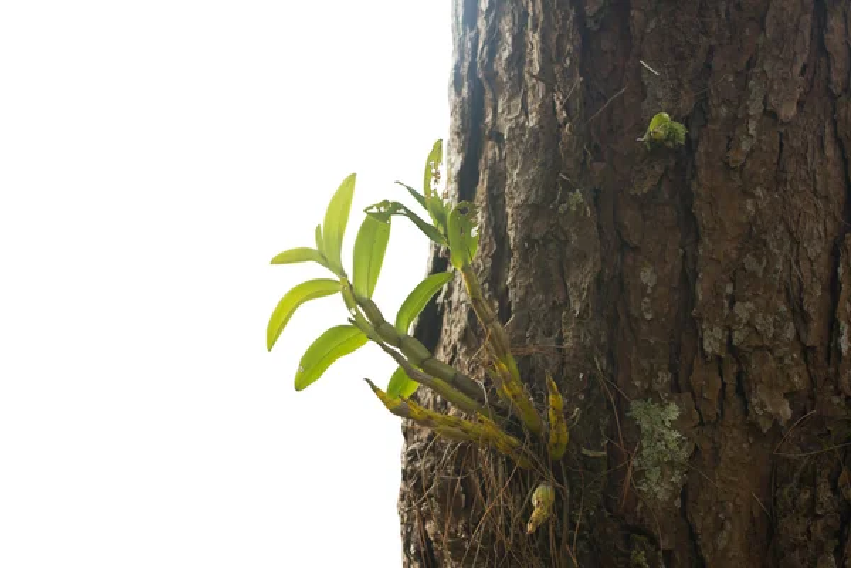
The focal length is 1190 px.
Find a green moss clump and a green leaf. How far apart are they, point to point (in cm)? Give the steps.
Green moss clump: pixel (660, 450), depth ≈ 97.4 cm
Green leaf: pixel (338, 223), depth ≈ 100.1 cm
Offset in the image plane ≈ 32.5 cm
Depth offset = 100.1 - 97.4 = 2.7 cm
Distance = √(offset in the image plane² + depth offset²) = √(32.5² + 2.7²) = 32.6 cm
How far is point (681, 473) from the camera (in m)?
0.969
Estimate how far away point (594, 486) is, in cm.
97.9
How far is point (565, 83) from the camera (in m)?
1.050
